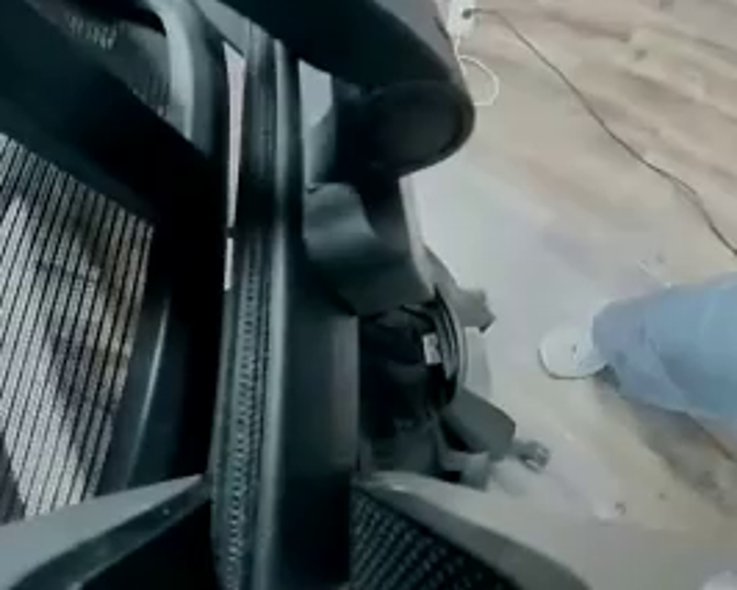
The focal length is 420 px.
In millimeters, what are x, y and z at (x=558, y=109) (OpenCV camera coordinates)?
(576, -534, 1168)

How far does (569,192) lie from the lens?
3.574 feet

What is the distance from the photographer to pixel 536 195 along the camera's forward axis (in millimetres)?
1124

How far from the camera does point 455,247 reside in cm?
116.9

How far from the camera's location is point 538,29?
4.164ft

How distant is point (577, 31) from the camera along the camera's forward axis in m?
1.21

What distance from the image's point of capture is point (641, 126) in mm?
1051

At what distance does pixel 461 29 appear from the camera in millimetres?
1401

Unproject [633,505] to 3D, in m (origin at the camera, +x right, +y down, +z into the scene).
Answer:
(0.587, 0.447, 0.823)

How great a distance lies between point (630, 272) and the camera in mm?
976

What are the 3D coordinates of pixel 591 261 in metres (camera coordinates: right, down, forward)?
(0.554, -0.077, 1.018)

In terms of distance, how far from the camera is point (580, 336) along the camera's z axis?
0.98m

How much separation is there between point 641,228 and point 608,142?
10.36 inches

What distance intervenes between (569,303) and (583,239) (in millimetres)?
168

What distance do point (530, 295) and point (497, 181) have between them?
344 mm
